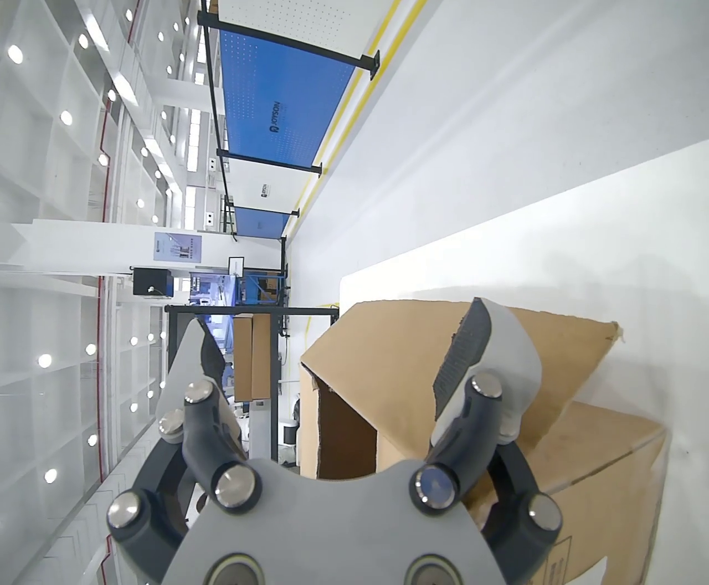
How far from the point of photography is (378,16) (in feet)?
5.020

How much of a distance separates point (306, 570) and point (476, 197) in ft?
3.907

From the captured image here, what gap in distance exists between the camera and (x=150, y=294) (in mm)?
3460

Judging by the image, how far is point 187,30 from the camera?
4.726 m

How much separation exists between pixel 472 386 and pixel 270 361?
0.917m

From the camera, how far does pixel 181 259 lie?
342.5cm

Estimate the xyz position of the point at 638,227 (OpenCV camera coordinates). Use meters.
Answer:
(0.180, -0.041, 0.152)

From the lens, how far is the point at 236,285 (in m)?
3.366

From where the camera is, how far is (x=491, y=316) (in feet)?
0.284

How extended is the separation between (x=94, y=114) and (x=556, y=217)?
231.86 inches

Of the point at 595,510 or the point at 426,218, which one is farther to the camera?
the point at 426,218

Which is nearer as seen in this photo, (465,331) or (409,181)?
(465,331)

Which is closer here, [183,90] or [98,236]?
[98,236]

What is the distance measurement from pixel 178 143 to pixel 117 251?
10.986 ft

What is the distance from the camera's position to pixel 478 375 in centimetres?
7.4

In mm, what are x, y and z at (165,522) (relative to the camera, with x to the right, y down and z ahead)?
(-42, 53, 59)

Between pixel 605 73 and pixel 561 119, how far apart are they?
0.143 m

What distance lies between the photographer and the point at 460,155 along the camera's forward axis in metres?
1.114

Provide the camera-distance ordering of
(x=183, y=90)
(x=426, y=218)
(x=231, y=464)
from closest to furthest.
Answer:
1. (x=231, y=464)
2. (x=426, y=218)
3. (x=183, y=90)

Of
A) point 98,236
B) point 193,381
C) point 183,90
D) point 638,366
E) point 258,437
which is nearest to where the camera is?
point 193,381

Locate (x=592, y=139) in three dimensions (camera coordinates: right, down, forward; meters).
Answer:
(0.648, -0.408, 0.650)

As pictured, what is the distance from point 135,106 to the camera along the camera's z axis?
4007 mm

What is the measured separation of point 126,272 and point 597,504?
4265 millimetres
